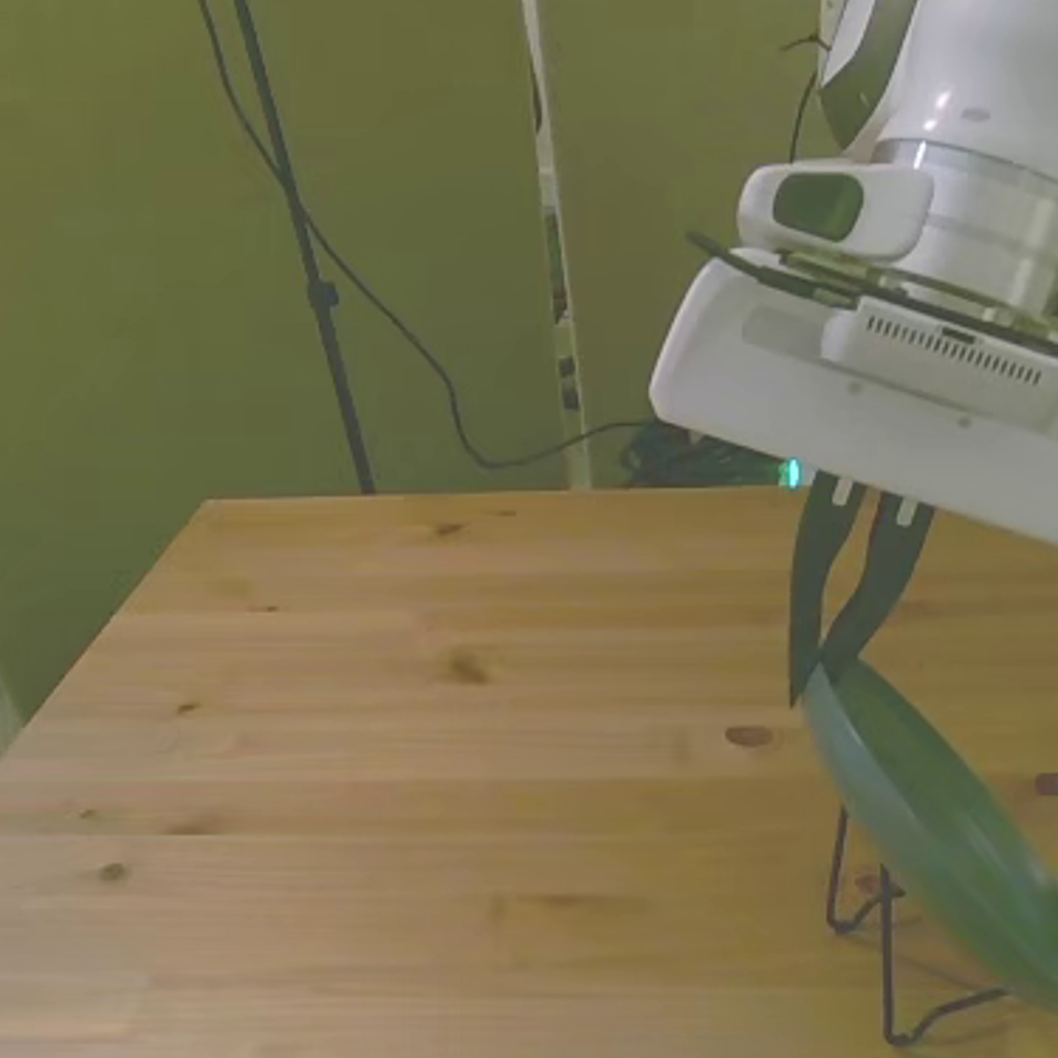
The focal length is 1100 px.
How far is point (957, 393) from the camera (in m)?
0.43
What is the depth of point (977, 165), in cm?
40.1
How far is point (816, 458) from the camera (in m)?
0.44
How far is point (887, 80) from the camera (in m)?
0.43
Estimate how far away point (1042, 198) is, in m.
0.39
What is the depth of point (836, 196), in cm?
39.9
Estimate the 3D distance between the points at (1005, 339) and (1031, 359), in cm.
1.2
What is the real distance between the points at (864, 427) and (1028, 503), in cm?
7.2
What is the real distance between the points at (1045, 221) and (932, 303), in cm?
4.8
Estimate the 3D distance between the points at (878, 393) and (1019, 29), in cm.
13.4
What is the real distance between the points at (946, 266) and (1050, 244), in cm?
4.0
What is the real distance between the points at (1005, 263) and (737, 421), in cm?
11.5
